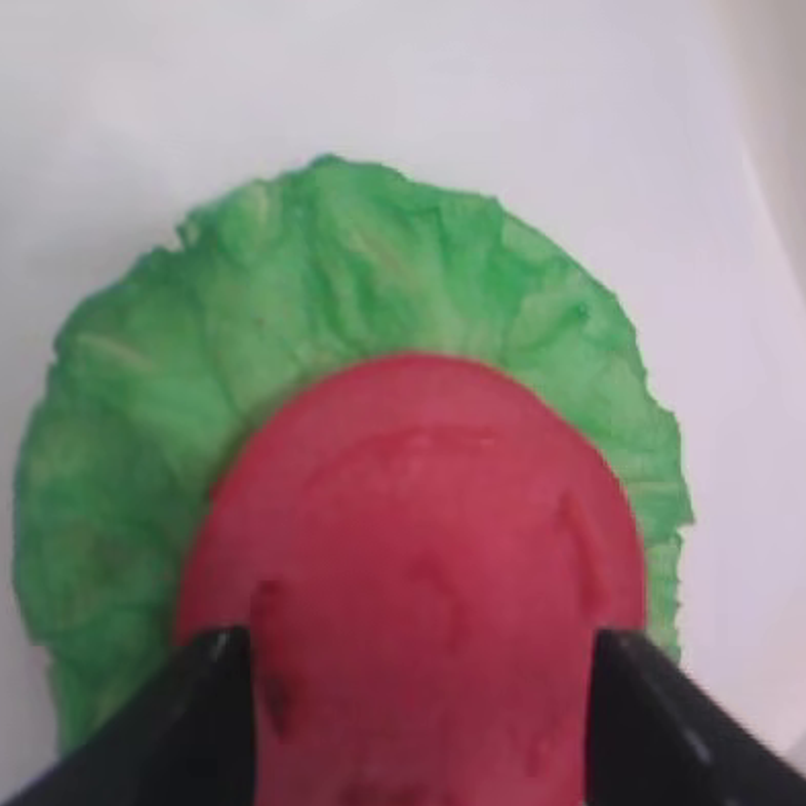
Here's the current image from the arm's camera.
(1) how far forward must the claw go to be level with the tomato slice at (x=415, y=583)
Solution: 0.5in
